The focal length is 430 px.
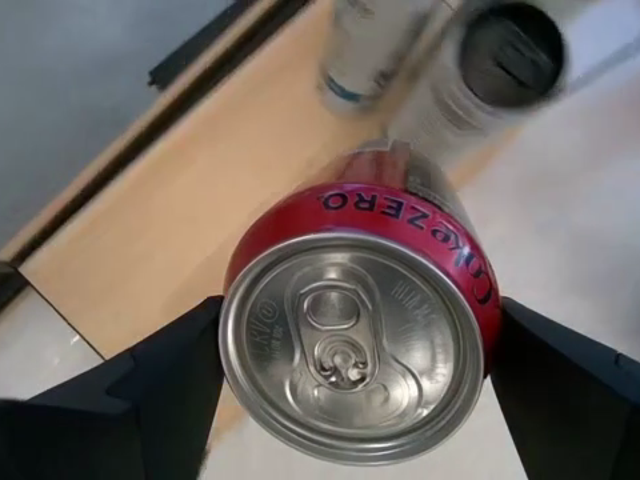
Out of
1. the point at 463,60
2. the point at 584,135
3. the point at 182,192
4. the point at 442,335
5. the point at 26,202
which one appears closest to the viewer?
the point at 442,335

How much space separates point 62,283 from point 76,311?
24 millimetres

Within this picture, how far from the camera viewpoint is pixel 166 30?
112.1 centimetres

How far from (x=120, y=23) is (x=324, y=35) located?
3.293ft

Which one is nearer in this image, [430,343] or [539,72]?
[430,343]

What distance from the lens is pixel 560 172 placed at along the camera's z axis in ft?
1.389

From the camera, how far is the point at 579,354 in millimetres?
74

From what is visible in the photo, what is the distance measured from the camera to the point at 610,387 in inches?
2.49

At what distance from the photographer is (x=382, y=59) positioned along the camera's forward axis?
0.257 m

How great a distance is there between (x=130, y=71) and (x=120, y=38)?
0.311 ft

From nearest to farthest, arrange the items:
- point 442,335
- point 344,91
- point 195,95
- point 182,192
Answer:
point 442,335, point 344,91, point 182,192, point 195,95

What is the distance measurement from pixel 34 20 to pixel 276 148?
3.727 feet

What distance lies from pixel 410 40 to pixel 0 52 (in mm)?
1252

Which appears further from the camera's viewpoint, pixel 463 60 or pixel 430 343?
pixel 463 60

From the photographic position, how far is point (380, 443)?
0.093 meters

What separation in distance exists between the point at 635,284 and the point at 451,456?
0.240 m

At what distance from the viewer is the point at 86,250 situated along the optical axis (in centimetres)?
31.8

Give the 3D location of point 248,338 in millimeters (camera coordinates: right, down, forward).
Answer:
(-15, 21, 92)

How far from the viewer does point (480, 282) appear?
0.290 ft

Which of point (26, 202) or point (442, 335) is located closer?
point (442, 335)

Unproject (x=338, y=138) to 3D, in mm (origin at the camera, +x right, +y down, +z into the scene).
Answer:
(14, -82, 348)

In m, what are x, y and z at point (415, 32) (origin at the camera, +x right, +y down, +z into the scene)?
(0.050, -0.110, 0.231)

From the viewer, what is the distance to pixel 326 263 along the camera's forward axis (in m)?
0.086
